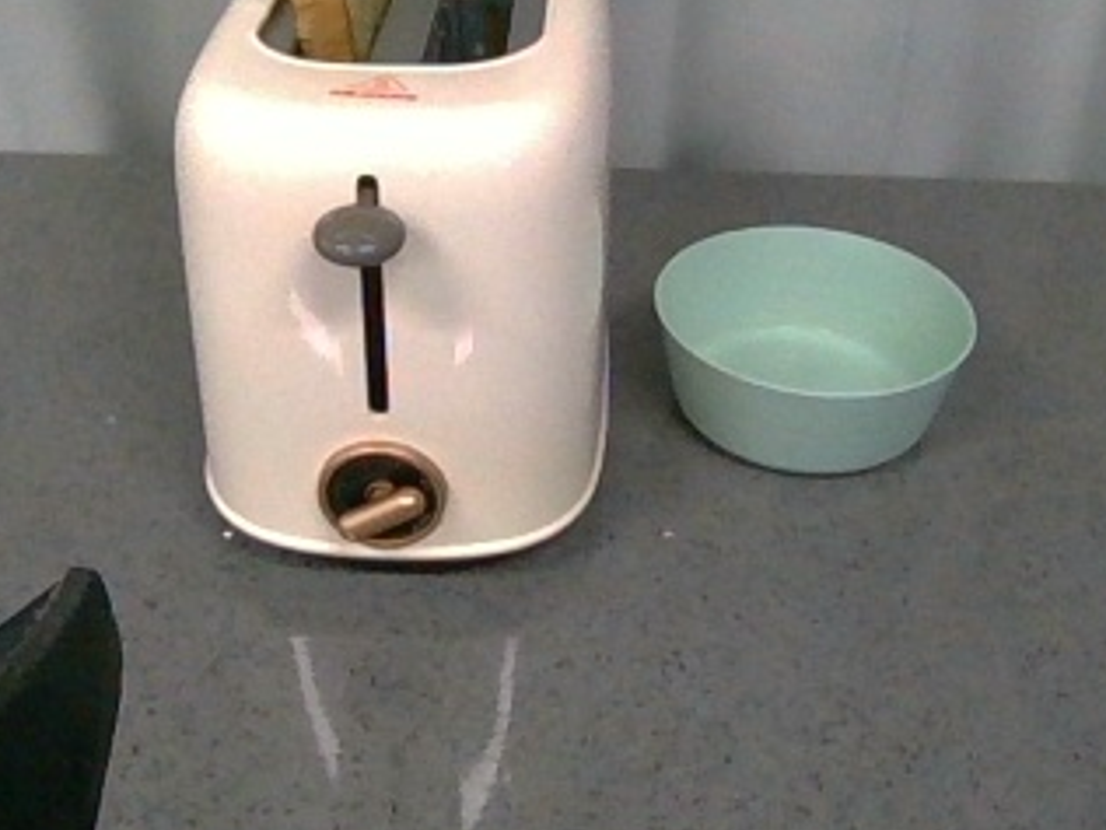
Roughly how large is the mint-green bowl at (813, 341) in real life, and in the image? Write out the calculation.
Physical size ≈ 11.3 cm
Edges: (666, 350), (971, 350)
Size in the image = 971 − 666 = 305 px
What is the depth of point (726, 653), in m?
0.433
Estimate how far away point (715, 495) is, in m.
0.500
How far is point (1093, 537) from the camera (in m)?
0.485
